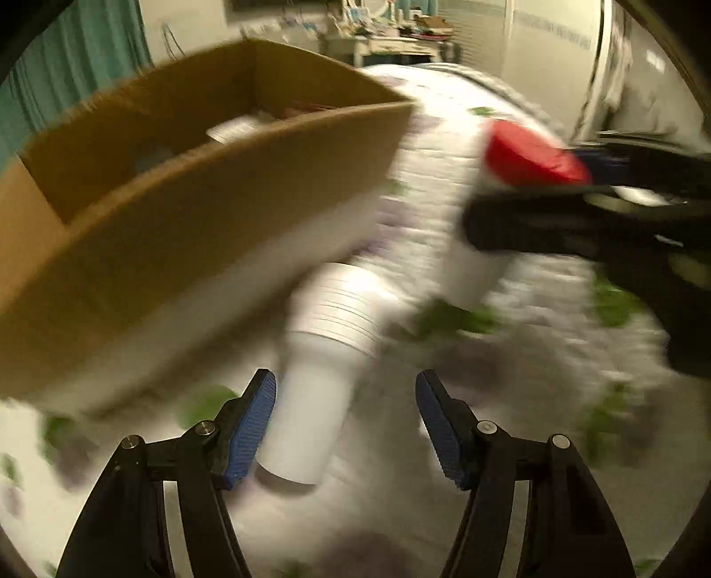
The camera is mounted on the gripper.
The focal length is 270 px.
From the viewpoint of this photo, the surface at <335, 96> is 111 mm away.
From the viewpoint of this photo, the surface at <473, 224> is 69 mm away.
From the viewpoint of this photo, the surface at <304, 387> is 102 mm away.
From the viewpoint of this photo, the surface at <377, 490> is 103 mm away.
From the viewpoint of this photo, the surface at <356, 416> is 121 mm away.
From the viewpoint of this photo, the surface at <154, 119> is 140 mm away.
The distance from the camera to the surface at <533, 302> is 116 mm.
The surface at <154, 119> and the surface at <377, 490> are 290 mm apart.
